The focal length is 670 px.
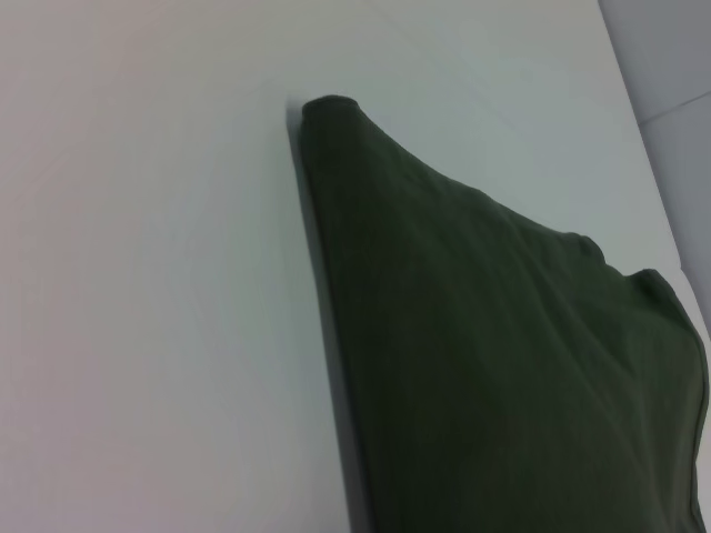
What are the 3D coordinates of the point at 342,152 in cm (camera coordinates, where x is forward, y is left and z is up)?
(24.5, 0.2, 4.3)

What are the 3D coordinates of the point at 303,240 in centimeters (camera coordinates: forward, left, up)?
(23.2, 1.5, 1.1)

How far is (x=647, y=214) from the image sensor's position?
0.688m

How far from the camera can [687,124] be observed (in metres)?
0.804

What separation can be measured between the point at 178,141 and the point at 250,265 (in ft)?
0.139

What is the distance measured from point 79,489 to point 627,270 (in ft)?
1.633

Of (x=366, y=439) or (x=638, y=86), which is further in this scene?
(x=638, y=86)

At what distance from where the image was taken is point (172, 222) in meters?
0.188

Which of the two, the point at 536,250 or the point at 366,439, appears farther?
the point at 536,250

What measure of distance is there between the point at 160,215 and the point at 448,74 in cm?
25.4

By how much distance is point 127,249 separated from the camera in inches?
6.81

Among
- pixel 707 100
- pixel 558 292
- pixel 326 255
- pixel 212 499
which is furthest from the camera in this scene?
pixel 707 100

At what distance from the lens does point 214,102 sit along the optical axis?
0.724ft

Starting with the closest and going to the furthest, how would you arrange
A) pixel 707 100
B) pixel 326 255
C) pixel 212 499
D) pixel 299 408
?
pixel 212 499, pixel 299 408, pixel 326 255, pixel 707 100

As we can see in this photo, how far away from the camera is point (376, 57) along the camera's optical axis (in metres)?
0.326

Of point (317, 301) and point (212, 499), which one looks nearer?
point (212, 499)

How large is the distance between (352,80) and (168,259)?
0.151 m

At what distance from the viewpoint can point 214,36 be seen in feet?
0.764

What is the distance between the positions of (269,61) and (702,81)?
72.3cm

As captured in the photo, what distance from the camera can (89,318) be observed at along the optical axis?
158 mm

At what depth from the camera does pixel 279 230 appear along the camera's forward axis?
22.4cm

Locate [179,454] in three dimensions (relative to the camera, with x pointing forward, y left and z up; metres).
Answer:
(0.163, 0.040, -0.044)

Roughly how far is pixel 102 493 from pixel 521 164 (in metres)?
0.357
